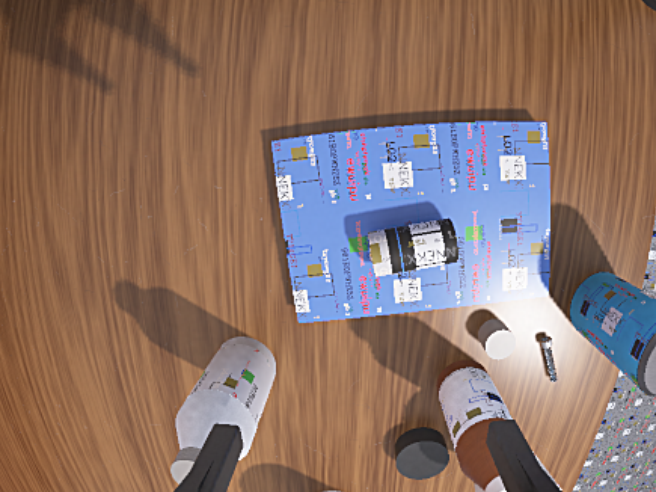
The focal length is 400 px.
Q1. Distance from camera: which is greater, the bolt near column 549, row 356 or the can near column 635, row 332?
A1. The bolt is farther.

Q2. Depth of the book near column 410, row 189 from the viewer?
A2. 29 centimetres from the camera.

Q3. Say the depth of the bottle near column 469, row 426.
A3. Estimated at 26 centimetres.

